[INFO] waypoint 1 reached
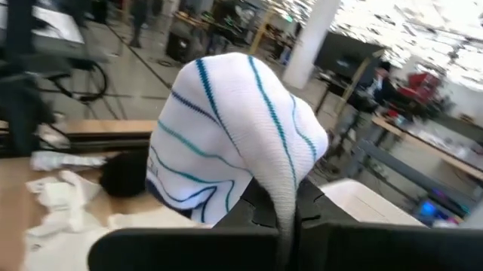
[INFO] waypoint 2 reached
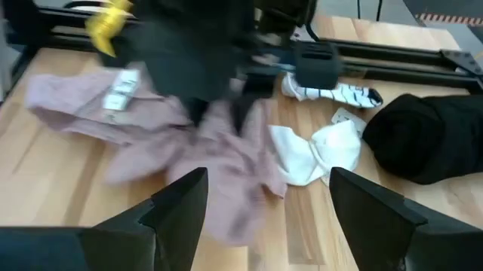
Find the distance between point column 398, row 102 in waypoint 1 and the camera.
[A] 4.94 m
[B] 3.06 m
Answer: B
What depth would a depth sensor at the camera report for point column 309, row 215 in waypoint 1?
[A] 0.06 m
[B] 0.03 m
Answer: A
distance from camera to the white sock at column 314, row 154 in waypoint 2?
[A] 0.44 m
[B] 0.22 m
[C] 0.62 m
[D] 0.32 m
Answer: D
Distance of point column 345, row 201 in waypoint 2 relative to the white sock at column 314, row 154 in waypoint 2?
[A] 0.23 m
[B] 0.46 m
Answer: A
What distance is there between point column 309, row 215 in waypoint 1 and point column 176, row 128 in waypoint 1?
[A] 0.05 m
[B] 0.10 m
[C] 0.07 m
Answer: C
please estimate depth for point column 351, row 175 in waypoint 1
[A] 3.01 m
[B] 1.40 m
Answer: A
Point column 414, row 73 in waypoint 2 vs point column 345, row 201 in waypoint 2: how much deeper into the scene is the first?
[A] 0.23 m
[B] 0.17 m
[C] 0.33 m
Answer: C
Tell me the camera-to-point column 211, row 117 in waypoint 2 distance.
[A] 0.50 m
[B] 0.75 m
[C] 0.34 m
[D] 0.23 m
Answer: D
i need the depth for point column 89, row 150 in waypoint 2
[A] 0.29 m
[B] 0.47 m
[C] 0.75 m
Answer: A
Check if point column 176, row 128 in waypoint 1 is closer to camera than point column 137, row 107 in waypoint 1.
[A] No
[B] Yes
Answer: B
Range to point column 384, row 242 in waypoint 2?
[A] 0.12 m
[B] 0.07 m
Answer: B
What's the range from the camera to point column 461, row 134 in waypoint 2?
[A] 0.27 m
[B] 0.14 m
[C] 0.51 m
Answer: A
